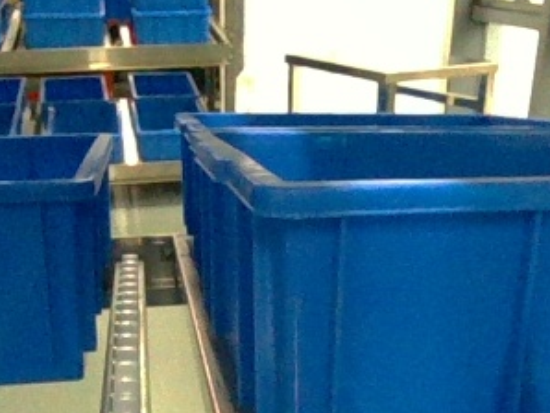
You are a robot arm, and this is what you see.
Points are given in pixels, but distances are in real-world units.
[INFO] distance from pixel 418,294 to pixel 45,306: 33.2 cm.
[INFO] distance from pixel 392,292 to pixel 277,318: 5.8 cm.
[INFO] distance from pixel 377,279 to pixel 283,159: 33.6 cm.
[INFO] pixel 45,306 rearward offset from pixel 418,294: 21.0 cm.
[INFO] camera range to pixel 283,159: 69.0 cm.
